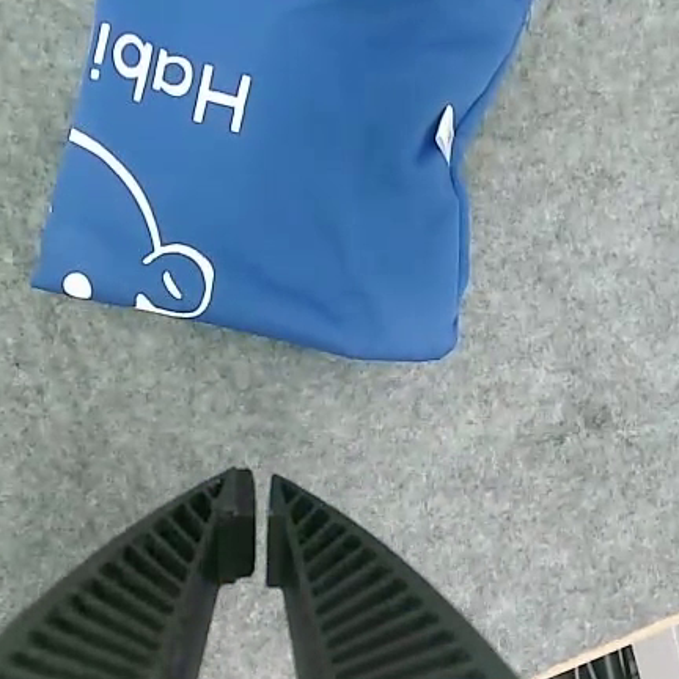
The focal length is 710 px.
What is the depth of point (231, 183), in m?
0.25
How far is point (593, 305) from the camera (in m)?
0.30
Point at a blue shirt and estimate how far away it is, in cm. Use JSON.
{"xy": [289, 173], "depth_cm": 25.1}
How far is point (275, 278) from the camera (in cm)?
25.4
